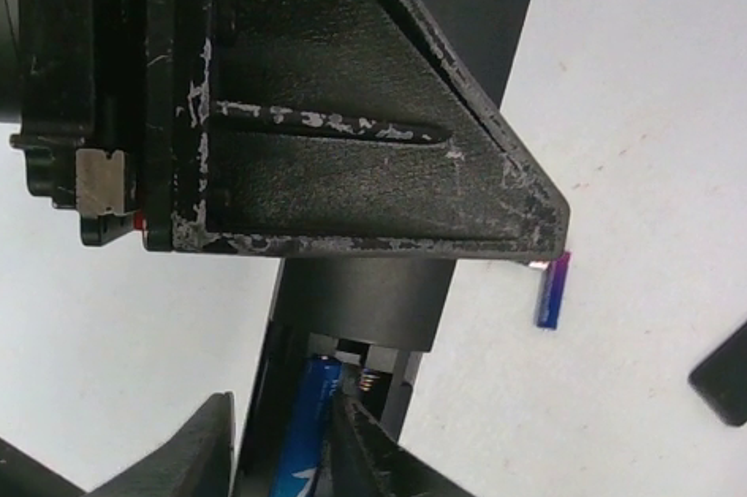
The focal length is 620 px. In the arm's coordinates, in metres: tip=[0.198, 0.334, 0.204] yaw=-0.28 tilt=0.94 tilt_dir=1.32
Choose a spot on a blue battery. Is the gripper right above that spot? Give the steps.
Blue battery: at (303, 453)
Where the gripper would land: (280, 407)
Error right in the image ≈ 0.006 m
Error up in the image ≈ -0.011 m
Image right, in the arm's axes = (cos(yaw), sin(yaw)) = (cos(-0.28), sin(-0.28)) = (0.961, -0.276)
Image up, in the arm's axes = (-sin(yaw), cos(yaw)) = (0.276, 0.961)
Move = error right · image right + error up · image up = 0.006 · (0.961, -0.276) + (-0.011) · (0.276, 0.961) = (0.003, -0.012) m
New position = tip + move = (0.198, 0.334) + (0.003, -0.012) = (0.201, 0.322) m
Length of the move = √(0.003² + (-0.012)²) = 0.012 m
Lined up (within 0.02 m)? 0.012 < 0.02, so yes
